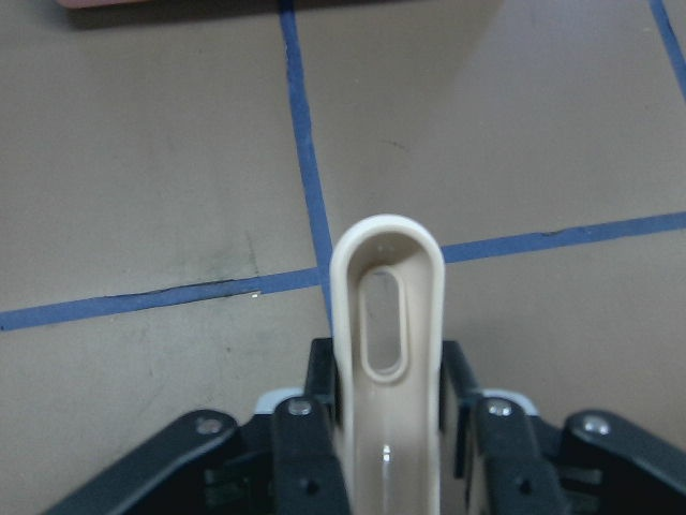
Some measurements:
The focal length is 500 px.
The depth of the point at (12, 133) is 27.3 cm.
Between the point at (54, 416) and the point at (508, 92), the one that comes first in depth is the point at (54, 416).
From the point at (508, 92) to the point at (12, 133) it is 28.4 cm.
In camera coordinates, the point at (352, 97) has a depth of 29.0 cm.
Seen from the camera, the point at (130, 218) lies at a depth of 26.4 cm.
